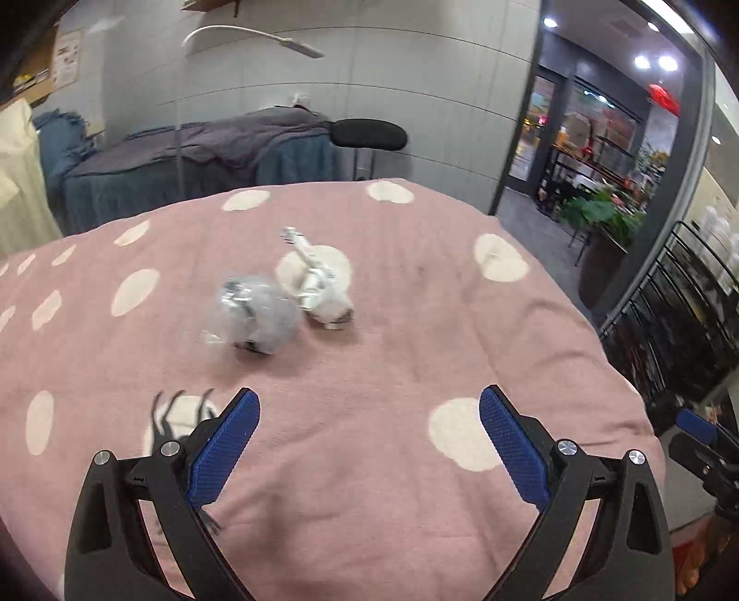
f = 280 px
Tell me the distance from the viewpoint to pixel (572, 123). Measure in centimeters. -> 258.9 centimeters
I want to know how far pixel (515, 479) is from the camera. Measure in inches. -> 2.9 inches
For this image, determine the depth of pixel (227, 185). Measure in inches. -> 25.5 inches
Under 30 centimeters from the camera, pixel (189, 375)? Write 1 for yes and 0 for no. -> 1
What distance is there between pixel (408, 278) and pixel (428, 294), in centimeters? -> 2.5 centimeters
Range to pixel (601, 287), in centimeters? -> 151.6 centimeters
